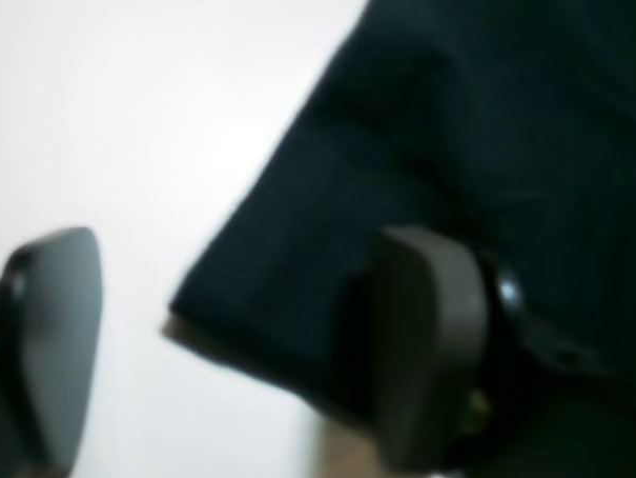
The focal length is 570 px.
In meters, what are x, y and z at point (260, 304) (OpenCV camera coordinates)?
(-0.013, 0.014, 0.124)

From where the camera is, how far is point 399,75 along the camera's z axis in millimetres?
152

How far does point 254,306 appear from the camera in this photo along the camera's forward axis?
0.124 metres

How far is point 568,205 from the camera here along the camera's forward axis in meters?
0.151

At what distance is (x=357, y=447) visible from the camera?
118 mm

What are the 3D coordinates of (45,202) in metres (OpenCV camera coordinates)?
(-0.062, -0.008, 0.125)

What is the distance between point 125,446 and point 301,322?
0.149 ft

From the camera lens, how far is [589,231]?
0.491 ft

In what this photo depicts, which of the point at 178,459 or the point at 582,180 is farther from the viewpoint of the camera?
the point at 582,180

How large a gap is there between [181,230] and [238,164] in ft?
0.069

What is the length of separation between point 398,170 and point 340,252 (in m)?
0.027

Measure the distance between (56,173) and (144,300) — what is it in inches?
1.46

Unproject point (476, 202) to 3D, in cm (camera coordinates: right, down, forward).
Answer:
(3.7, -0.8, 14.4)

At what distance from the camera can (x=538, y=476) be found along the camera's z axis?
0.077 metres

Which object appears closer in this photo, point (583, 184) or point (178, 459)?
point (178, 459)

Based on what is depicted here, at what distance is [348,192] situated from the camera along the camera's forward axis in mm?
140

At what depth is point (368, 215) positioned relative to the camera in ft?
0.457

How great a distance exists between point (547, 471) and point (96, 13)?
5.54 inches

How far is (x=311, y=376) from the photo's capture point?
4.77 inches
